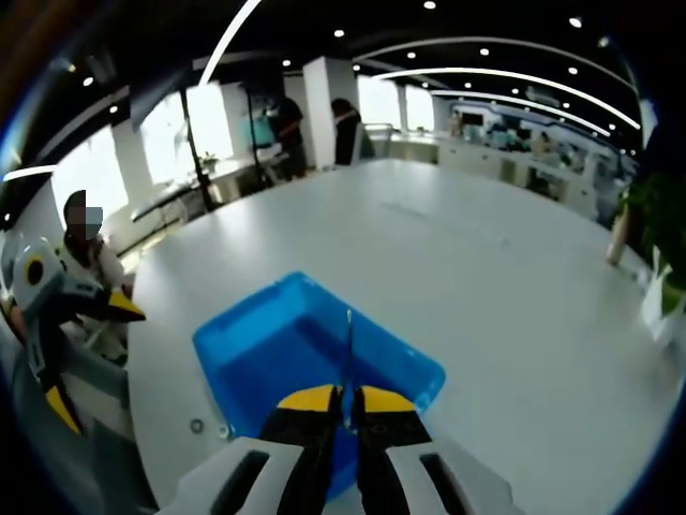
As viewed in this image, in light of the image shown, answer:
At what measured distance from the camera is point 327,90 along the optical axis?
9.012 feet

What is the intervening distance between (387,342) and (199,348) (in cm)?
15.1

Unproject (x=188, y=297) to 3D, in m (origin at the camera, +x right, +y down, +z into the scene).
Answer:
(-0.248, 0.035, 0.293)

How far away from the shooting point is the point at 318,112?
10.108 feet

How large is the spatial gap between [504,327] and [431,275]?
0.397 feet

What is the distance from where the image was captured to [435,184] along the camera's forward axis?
648 mm

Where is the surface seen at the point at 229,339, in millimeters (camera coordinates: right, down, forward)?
(-110, 61, 189)

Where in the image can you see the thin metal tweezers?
(348, 338)

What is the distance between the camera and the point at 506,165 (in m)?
1.847

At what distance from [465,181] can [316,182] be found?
530 millimetres

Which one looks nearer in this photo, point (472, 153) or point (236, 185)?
point (472, 153)

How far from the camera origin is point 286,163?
2.145 m

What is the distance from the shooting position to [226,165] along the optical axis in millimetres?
2142

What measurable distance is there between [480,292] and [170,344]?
404 mm

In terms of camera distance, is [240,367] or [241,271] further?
[241,271]

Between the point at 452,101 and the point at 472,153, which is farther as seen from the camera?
the point at 452,101

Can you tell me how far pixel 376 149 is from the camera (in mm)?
1636

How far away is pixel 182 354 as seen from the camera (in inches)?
8.21
